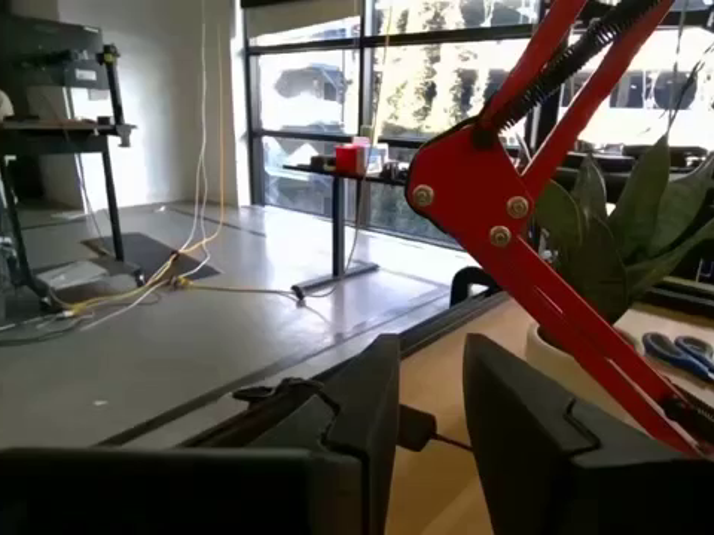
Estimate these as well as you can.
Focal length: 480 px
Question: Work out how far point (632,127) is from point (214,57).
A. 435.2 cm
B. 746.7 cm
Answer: A.

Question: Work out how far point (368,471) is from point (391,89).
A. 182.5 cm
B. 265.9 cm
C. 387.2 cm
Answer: C.

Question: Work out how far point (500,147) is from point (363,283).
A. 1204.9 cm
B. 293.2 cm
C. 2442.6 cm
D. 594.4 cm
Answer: B.

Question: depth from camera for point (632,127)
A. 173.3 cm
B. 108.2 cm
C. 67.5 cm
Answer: B.

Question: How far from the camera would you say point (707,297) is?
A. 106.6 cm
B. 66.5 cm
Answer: B.

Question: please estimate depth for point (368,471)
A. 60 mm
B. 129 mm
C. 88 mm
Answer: A.

